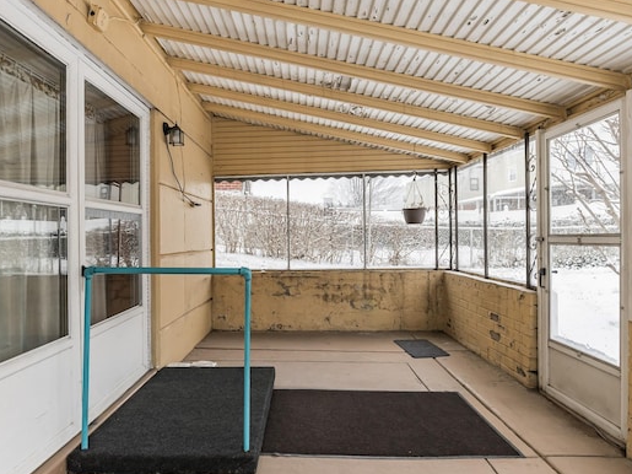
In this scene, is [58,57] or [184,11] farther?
[184,11]

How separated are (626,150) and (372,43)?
2203 millimetres

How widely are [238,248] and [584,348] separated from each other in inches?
199

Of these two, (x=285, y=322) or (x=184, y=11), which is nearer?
(x=184, y=11)

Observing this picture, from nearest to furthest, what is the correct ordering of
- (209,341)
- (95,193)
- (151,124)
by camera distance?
(95,193) → (151,124) → (209,341)

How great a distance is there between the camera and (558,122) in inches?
147

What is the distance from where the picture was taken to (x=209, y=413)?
2915 mm

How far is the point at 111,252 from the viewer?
10.4 ft

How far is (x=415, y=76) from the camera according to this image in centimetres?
384

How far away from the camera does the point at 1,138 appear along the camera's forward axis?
1.98 meters

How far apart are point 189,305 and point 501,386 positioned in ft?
13.0

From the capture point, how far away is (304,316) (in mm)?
6268

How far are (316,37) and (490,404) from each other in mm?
3851

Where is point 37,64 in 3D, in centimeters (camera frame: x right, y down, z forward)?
(-179, -111, 227)

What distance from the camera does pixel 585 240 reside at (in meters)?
3.36

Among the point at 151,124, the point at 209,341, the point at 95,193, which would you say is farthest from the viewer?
the point at 209,341

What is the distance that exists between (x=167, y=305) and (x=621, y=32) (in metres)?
4.63

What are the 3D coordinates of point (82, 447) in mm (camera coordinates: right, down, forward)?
(-1555, 1402, 2361)

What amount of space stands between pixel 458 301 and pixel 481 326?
750mm

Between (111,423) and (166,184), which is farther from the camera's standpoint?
(166,184)

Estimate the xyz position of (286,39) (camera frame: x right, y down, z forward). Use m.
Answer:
(-0.29, -1.90, 3.52)

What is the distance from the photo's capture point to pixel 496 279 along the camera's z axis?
5012 millimetres

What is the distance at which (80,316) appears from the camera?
8.51 feet
